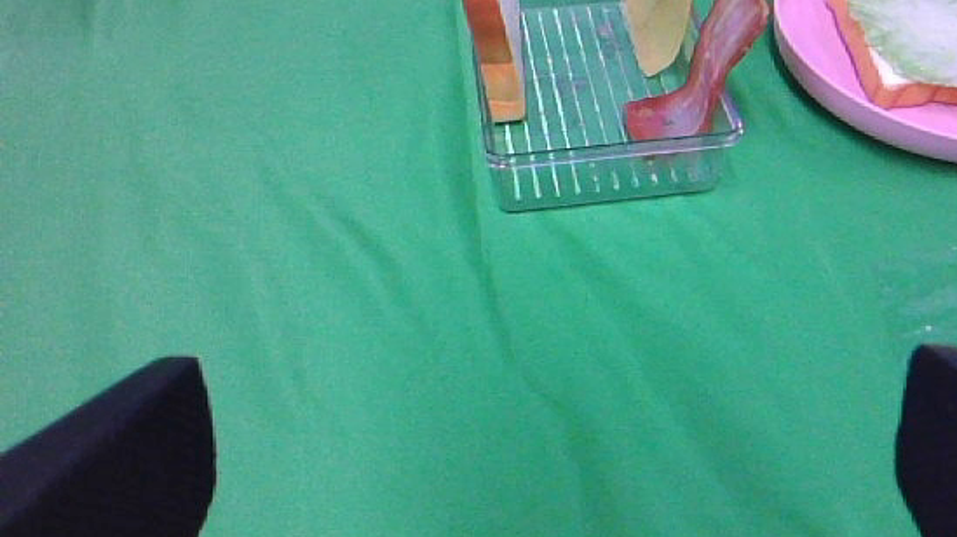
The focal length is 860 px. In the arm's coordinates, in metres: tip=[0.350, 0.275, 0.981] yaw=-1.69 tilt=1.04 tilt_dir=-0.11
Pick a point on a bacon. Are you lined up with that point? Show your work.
Bacon: pixel (738, 18)
Where the gripper would land if lowered vertically: below the picture
Gap right in the picture ≈ 0.098 m
Gap up in the picture ≈ 0.298 m
Picture right, in the arm's axes = (cos(yaw), sin(yaw)) = (cos(-1.69), sin(-1.69)) = (-0.119, -0.993)
Picture up, in the arm's axes = (-sin(yaw), cos(yaw)) = (0.993, -0.119)
Move = gap right × picture right + gap up × picture up = 0.098 × (-0.119, -0.993) + 0.298 × (0.993, -0.119) = (0.284, -0.133) m
Target = tip + move = (0.350, 0.275) + (0.284, -0.133) = (0.634, 0.142) m
Length of the move = √(0.284² + (-0.133)²) = 0.314 m
Lined up (within 0.02 m)? 0.314 ≥ 0.02, so no
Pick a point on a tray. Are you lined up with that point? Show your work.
Tray: pixel (570, 154)
Where the gripper would land if lowered vertically: below the picture
Gap right in the picture ≈ 0.012 m
Gap up in the picture ≈ 0.235 m
Picture right, in the arm's axes = (cos(yaw), sin(yaw)) = (cos(-1.69), sin(-1.69)) = (-0.119, -0.993)
Picture up, in the arm's axes = (-sin(yaw), cos(yaw)) = (0.993, -0.119)
Move = gap right × picture right + gap up × picture up = 0.012 × (-0.119, -0.993) + 0.235 × (0.993, -0.119) = (0.232, -0.040) m
Target = tip + move = (0.350, 0.275) + (0.232, -0.040) = (0.582, 0.235) m
Length of the move = √(0.232² + (-0.040)²) = 0.235 m
Lined up (within 0.02 m)? 0.235 ≥ 0.02, so no
